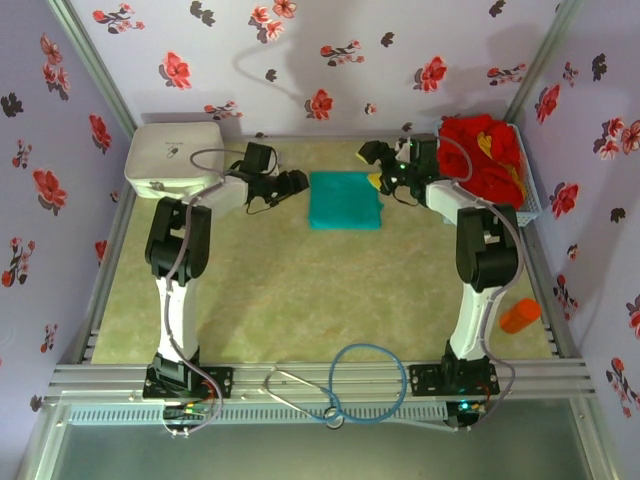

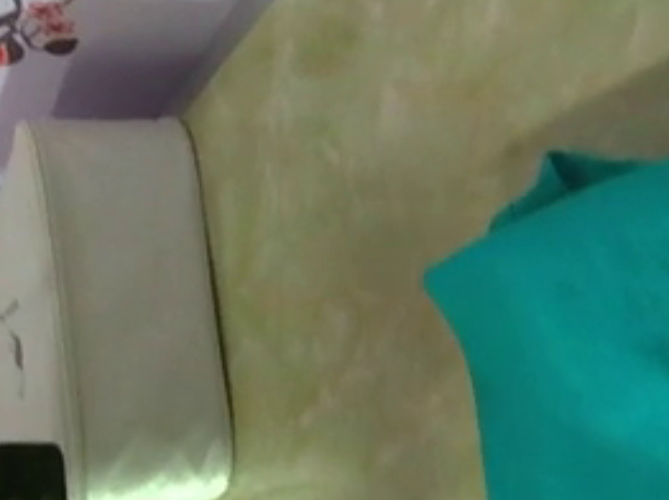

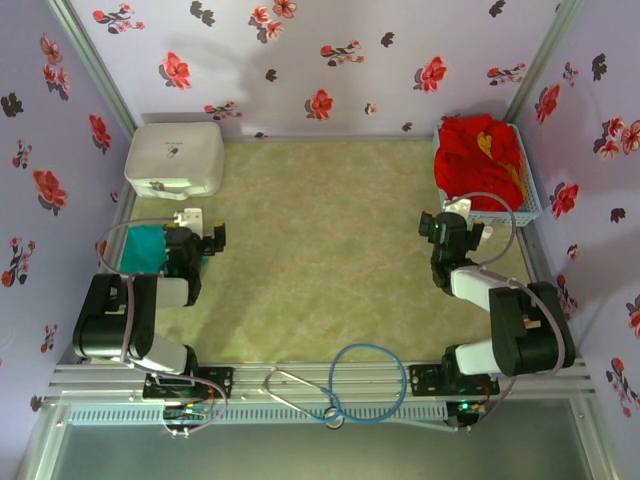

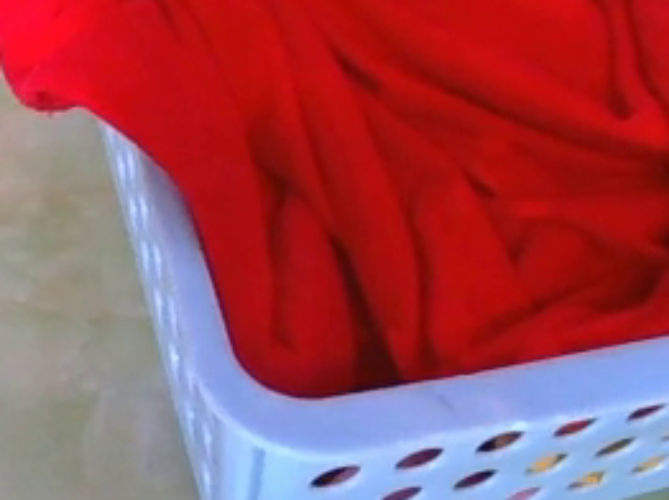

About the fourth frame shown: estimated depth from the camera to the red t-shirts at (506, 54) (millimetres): 202
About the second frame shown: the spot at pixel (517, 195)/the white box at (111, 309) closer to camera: spot at pixel (517, 195)
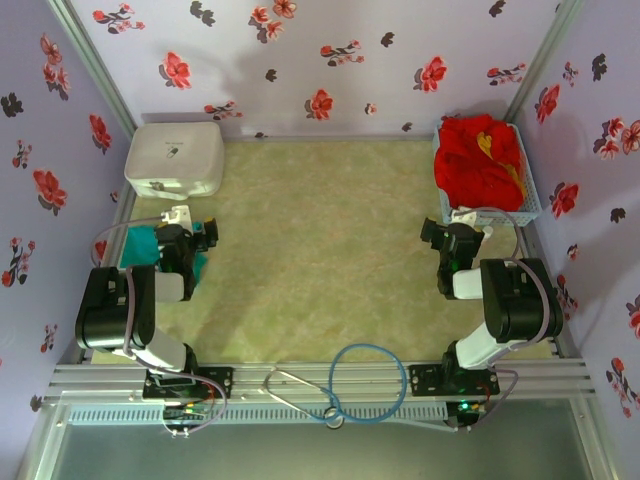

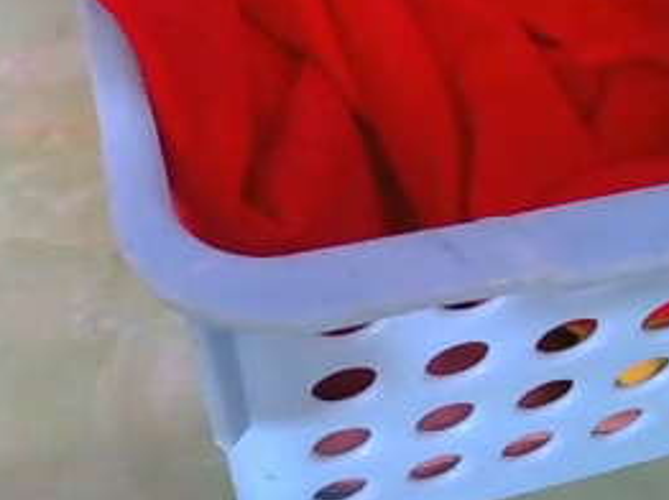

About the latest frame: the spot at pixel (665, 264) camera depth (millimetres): 101
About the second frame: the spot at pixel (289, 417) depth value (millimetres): 458
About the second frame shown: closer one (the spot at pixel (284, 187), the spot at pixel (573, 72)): spot at pixel (573, 72)
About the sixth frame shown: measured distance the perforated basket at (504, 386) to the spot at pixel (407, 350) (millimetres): 21
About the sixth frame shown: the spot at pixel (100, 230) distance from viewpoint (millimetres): 216
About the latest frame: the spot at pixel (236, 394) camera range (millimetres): 121
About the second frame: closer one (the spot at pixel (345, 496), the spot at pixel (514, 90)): spot at pixel (514, 90)
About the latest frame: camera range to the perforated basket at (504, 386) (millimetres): 134
